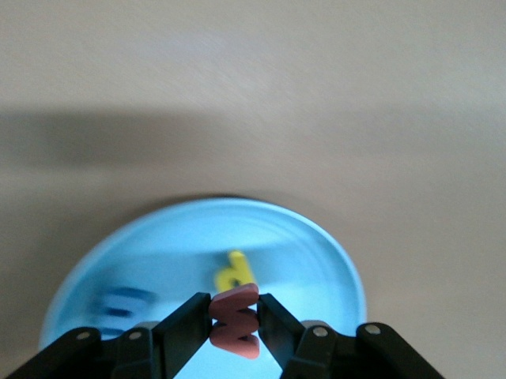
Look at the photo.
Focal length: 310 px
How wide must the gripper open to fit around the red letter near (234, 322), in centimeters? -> 1.9 centimeters.
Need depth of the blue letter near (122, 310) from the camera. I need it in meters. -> 0.188 meters.
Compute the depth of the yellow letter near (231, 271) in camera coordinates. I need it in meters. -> 0.196 meters.
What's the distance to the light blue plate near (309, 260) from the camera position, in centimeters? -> 21.1 centimeters.
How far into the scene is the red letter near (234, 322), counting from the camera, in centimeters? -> 14.2 centimeters.
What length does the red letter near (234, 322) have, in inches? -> 1.2 inches.
